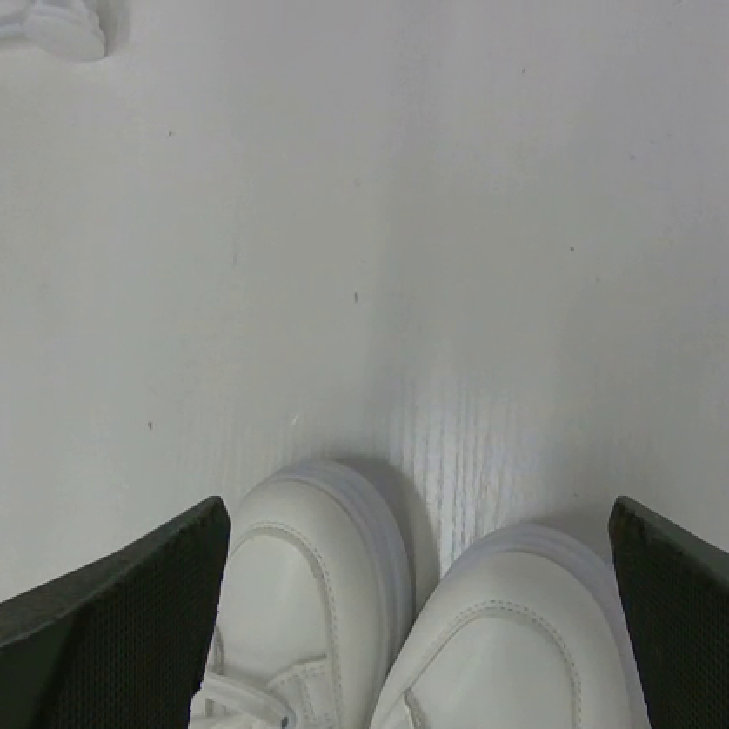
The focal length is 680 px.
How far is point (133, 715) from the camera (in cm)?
10.1
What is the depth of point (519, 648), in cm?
20.4
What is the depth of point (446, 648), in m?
0.213
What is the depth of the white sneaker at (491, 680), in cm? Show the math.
True size ≈ 7.4 cm
Edges: (388, 680), (623, 680)
Size in pixels = 623 - 388 = 235 px
Distance from the camera = focal length · true size / size in pixels = 680 · 7.4 / 235 = 21.4 cm
